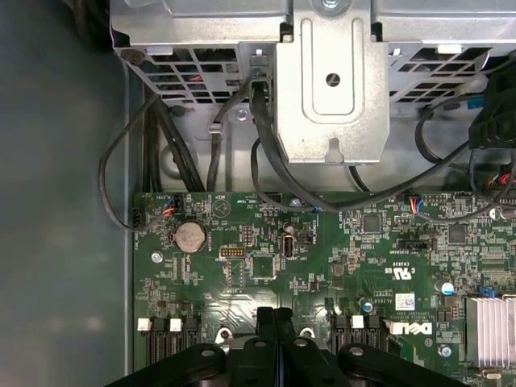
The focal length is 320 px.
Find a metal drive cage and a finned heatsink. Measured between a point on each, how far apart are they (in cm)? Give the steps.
Metal drive cage: at (330, 80), depth ≈ 13.8 cm
Finned heatsink: at (493, 331), depth ≈ 20.4 cm
Offset across the image ≈ 18.3 cm
Depth offset = 20.4 - 13.8 = 6.6 cm
Distance = √(offset across the image² + depth offset²) = √(18.3² + 6.6²) = 19.5 cm
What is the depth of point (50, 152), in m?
0.14
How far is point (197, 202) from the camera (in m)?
0.22
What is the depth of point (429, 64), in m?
0.16
